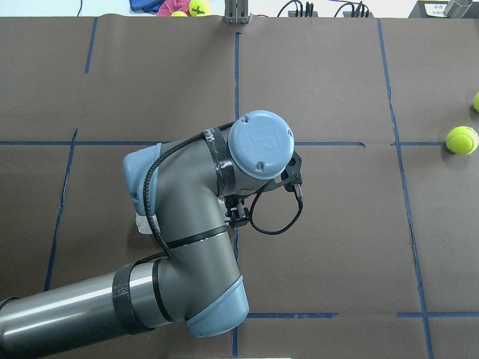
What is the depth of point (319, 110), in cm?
93.5
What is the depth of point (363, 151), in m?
0.893
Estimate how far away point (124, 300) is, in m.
0.399
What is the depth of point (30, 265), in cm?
78.9
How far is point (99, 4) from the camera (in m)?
1.193
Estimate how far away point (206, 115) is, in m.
0.929
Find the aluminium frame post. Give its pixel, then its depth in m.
(235, 11), 0.990 m
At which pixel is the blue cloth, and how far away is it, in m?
(151, 6), 1.170 m
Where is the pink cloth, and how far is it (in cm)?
(168, 7), 116.1 cm
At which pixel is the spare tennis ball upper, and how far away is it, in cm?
(196, 8), 112.4 cm
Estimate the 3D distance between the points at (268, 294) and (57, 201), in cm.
52.3
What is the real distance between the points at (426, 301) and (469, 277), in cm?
11.6
